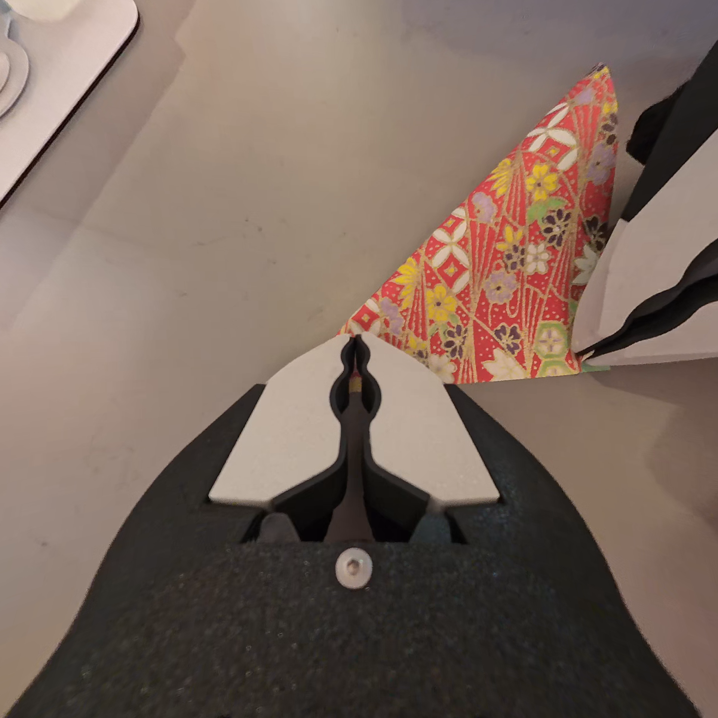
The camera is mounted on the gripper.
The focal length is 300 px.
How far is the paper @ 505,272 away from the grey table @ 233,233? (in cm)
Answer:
14.9 centimeters
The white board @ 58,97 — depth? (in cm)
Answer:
21.1 centimeters
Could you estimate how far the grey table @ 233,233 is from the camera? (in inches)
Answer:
6.9 inches
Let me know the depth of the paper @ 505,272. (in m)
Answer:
0.135 meters
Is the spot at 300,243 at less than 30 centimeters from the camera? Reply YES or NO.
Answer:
YES
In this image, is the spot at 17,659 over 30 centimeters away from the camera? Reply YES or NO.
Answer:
NO
